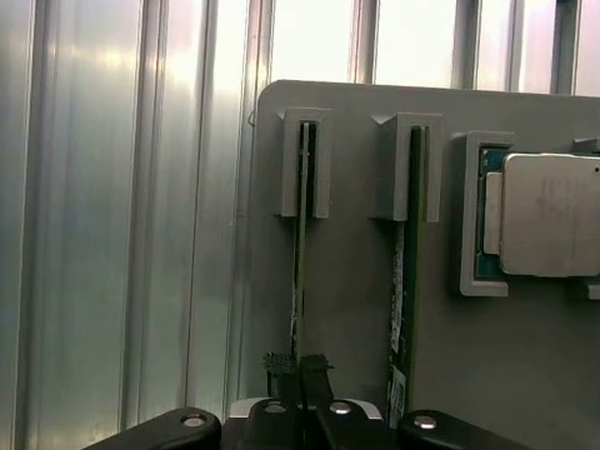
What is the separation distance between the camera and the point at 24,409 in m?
0.184

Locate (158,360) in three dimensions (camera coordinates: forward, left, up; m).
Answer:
(0.188, 0.055, -0.052)

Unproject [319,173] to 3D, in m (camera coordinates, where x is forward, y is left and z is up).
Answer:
(0.161, -0.006, 0.017)

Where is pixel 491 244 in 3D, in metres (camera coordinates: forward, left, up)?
(0.176, -0.067, -0.007)

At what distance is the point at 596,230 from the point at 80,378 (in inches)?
7.78

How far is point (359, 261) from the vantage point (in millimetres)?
184

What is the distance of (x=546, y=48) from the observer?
195 millimetres

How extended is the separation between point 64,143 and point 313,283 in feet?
0.352

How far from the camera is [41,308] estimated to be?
182 mm

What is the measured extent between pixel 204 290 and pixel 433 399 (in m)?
0.096

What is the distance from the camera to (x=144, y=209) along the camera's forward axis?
7.31 inches

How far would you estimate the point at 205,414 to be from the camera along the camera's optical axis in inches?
4.02

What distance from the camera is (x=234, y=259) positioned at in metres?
0.189

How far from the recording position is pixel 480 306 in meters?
0.189

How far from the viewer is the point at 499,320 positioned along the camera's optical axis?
19.0 centimetres

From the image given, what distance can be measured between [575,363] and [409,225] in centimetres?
9.1

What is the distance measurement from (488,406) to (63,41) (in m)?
0.212

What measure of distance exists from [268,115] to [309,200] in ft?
0.129
